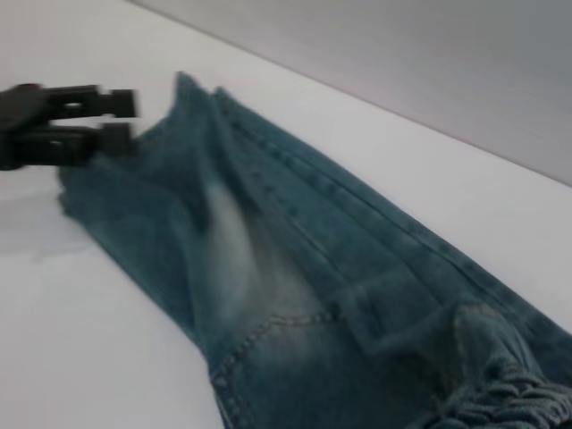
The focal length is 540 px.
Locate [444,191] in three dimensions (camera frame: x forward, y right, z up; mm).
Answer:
(425, 119, 19)

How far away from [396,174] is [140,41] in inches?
13.47

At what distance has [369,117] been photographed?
0.481 meters

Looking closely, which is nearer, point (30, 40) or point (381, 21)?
point (381, 21)

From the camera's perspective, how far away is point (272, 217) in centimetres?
43.9

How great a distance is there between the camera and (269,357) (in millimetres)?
370

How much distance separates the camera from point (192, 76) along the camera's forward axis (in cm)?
55.7

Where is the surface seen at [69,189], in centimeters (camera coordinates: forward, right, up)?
(49.7, -20.3, 2.4)

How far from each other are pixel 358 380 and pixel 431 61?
0.768 feet

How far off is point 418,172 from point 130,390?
0.274 metres

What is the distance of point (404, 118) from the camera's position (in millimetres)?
474

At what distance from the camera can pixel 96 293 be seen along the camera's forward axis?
43.5 cm

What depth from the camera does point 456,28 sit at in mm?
363

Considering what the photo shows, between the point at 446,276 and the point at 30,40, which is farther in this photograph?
the point at 30,40

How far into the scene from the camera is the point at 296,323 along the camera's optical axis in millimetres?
381

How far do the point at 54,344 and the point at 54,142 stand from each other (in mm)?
157

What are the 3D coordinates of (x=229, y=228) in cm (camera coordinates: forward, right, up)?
(43.6, -5.1, -1.0)

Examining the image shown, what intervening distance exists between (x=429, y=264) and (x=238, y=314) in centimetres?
14.3

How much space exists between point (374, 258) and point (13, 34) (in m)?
0.541

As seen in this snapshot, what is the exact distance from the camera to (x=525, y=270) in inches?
14.89

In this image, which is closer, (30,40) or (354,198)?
(354,198)
